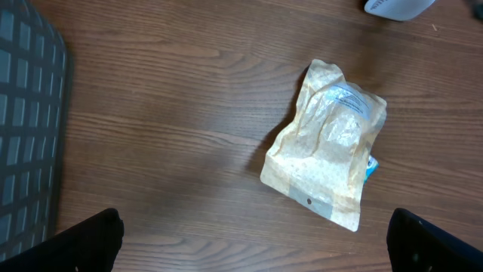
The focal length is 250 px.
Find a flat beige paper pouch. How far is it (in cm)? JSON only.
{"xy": [324, 154], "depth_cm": 34.1}
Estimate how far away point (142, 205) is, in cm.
35.3
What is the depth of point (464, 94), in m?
0.429
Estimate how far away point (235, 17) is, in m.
0.374
